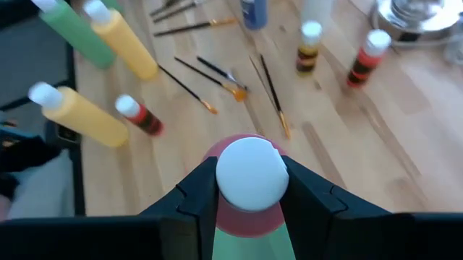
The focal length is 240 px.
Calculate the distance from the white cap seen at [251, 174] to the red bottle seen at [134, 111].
The distance is about 30.5 centimeters.
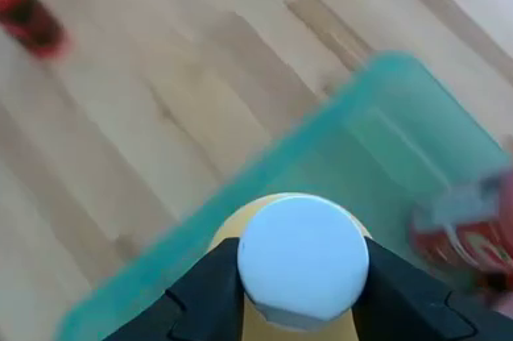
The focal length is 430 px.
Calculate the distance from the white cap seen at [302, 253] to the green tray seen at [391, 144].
The distance is about 23.7 centimeters.
